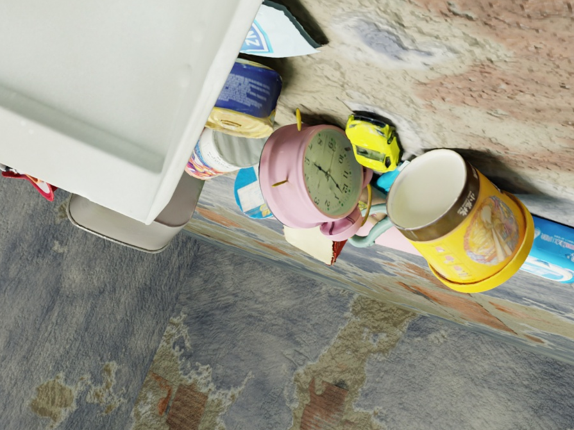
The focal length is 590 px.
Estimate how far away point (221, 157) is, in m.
0.742
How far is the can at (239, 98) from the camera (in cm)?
56.1
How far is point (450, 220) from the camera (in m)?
0.542
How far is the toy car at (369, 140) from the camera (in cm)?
60.4
